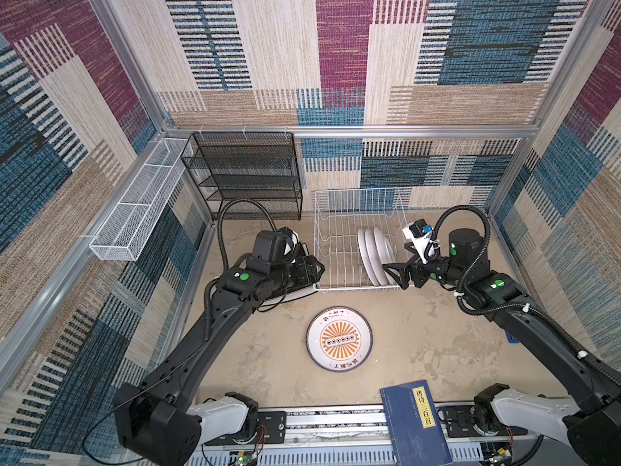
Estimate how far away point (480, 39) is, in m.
0.778
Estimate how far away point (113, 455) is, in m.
0.720
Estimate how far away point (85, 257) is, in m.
0.629
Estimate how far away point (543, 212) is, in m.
0.954
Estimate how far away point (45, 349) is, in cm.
56.9
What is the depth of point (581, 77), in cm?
79.6
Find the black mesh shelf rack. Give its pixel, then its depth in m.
(240, 176), 1.117 m
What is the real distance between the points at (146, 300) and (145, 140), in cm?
47.2
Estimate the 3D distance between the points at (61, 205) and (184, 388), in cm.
49.0
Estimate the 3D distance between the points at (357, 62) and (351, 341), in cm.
79.7
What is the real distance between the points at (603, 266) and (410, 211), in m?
0.660
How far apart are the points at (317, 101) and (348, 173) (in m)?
0.295
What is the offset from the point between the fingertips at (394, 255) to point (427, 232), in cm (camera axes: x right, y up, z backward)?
5.0, 5.5, 11.5
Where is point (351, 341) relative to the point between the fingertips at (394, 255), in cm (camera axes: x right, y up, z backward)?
-10.2, -26.3, -13.5
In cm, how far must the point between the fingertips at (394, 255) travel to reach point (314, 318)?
34.7
